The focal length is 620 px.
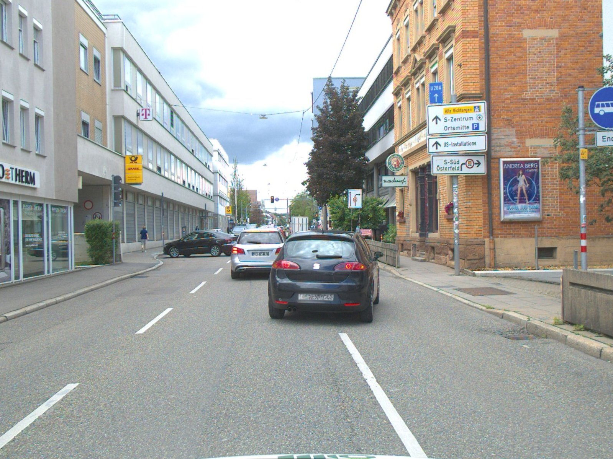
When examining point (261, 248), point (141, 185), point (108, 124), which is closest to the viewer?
point (261, 248)

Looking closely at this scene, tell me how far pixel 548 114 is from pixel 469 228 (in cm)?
421

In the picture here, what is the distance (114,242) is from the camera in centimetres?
2687

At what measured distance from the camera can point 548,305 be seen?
1169cm

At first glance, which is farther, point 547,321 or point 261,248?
point 261,248

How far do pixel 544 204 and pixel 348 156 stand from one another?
28350mm

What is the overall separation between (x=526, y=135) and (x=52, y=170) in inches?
618

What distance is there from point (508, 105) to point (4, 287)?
627 inches

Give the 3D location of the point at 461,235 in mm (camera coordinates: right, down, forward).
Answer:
(4978, 172, 19996)

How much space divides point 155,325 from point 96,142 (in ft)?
88.5

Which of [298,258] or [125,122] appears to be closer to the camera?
[298,258]

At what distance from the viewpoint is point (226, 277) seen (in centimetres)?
1975

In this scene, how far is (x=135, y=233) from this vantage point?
144ft

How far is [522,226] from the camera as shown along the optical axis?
1957cm

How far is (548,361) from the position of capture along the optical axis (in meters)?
7.38

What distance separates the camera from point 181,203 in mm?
62442

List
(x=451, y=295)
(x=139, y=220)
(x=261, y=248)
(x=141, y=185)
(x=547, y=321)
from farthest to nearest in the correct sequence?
(x=139, y=220)
(x=141, y=185)
(x=261, y=248)
(x=451, y=295)
(x=547, y=321)

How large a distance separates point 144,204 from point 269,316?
127 feet

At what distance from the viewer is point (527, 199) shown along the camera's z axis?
1904 centimetres

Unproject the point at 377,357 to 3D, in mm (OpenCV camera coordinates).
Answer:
(851, 1464, 7466)

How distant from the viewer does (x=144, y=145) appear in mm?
43679

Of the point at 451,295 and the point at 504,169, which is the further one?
the point at 504,169

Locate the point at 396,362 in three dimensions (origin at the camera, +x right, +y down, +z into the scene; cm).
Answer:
(104, 147, 720)
